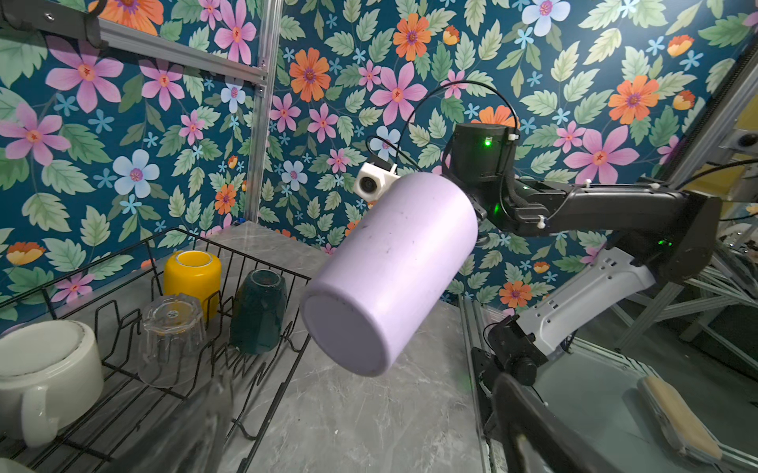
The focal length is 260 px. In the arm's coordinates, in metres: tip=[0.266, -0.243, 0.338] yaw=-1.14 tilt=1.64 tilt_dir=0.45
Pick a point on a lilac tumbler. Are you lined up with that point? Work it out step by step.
Lilac tumbler: at (390, 270)
Going straight down, the gripper lands: below the image
Gap right in the image ≈ 0.014 m
Gap up in the image ≈ 0.064 m
Image right, in the arm's axes = (cos(yaw), sin(yaw)) = (cos(-1.14), sin(-1.14)) = (0.418, -0.909)
Image up, in the arm's axes = (-sin(yaw), cos(yaw)) = (0.909, 0.418)
Move = gap right × image right + gap up × image up = 0.014 × (0.418, -0.909) + 0.064 × (0.909, 0.418) = (0.064, 0.014) m
Goal = tip + move = (0.266, -0.243) + (0.064, 0.014) = (0.330, -0.229) m
Distance to move = √(0.064² + 0.014²) = 0.066 m
Lined up (within 0.02 m)? 0.066 ≥ 0.02, so no
